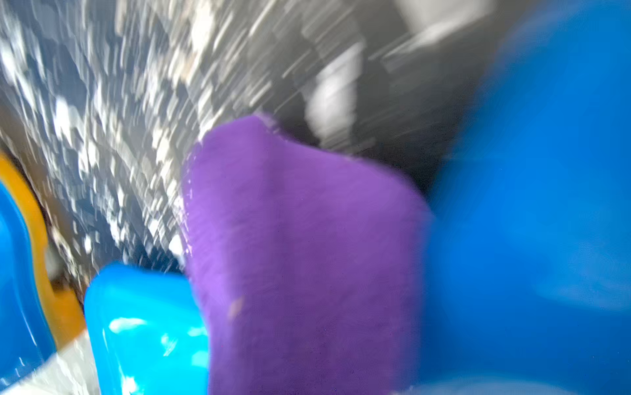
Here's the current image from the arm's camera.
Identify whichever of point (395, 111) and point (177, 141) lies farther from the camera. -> point (177, 141)
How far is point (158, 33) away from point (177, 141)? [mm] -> 50 millimeters
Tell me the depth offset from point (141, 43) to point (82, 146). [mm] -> 43 millimeters
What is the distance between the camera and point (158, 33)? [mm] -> 113 millimeters
